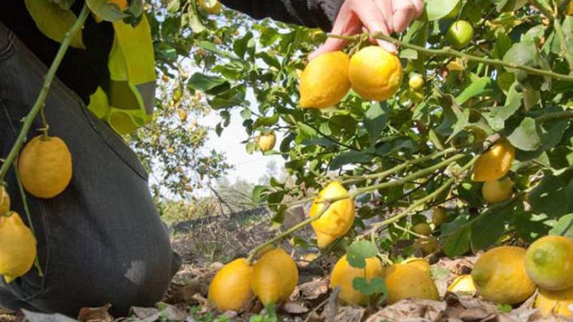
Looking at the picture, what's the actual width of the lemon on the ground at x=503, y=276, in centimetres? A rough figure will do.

~8 cm

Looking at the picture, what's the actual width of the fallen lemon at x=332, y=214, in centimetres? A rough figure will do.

~5 cm

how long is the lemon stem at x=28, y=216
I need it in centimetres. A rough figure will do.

~15 cm

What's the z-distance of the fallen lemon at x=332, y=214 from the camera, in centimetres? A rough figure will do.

~127 cm

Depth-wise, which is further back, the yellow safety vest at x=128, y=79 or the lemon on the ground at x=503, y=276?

the yellow safety vest

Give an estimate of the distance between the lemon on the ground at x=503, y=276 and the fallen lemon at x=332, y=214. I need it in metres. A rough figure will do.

~0.22 m

